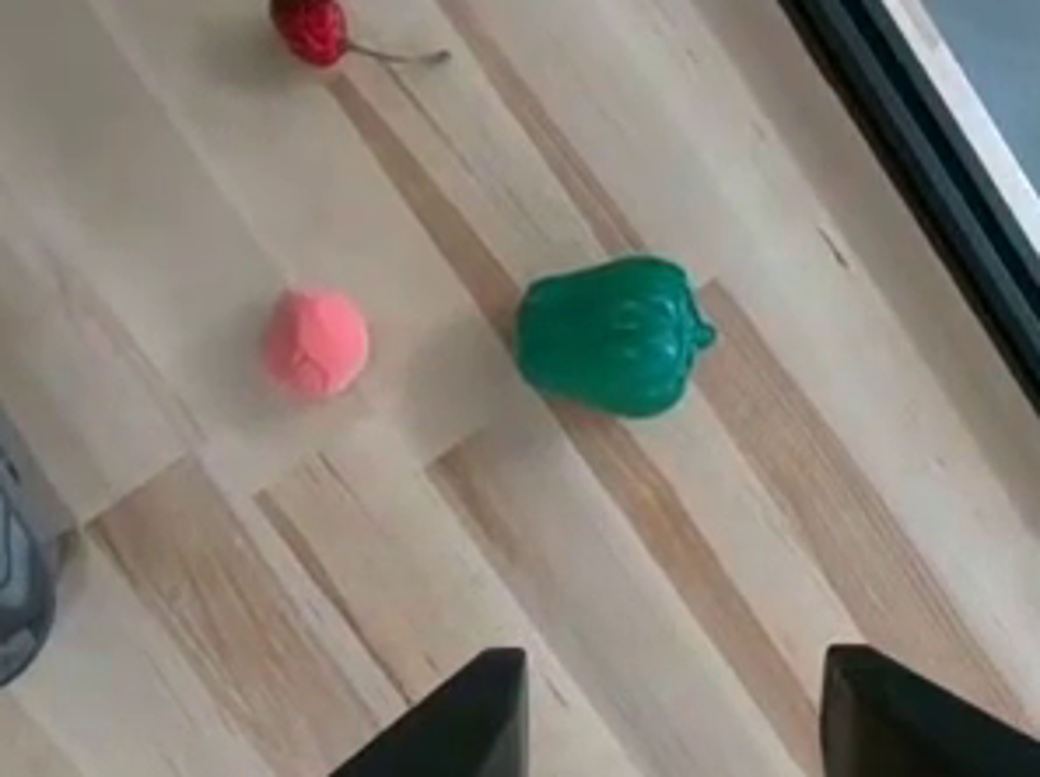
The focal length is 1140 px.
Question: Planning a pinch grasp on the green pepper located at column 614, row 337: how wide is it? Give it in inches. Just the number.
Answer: 2.3

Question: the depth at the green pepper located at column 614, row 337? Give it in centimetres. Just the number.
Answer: 32.7

